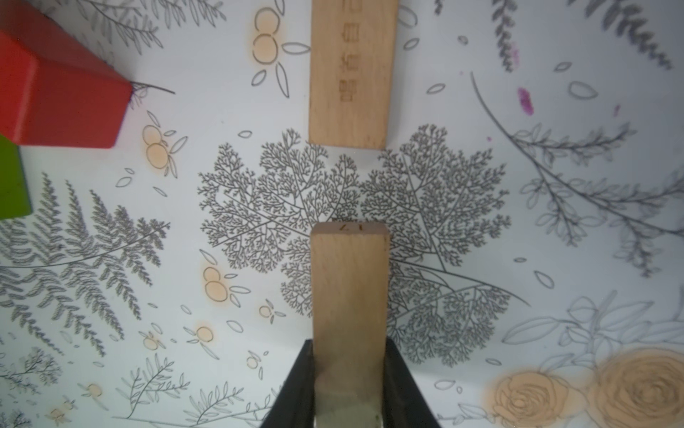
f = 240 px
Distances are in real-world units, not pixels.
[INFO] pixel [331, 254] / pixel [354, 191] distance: 2.6 cm
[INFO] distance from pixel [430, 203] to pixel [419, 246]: 1.6 cm
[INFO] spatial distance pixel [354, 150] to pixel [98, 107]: 9.7 cm
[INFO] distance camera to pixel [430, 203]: 8.9 cm
